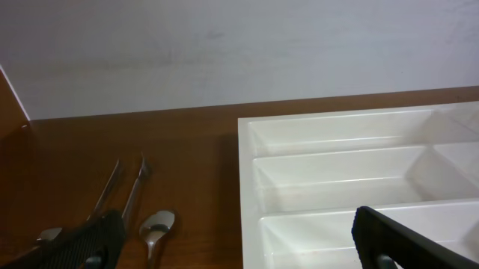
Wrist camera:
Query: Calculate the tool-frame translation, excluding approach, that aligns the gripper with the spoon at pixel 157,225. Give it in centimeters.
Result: Go 10.4 cm to the left and 16.4 cm down.
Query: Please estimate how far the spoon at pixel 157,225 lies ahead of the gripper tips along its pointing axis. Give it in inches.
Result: Approximately 6.0 in.
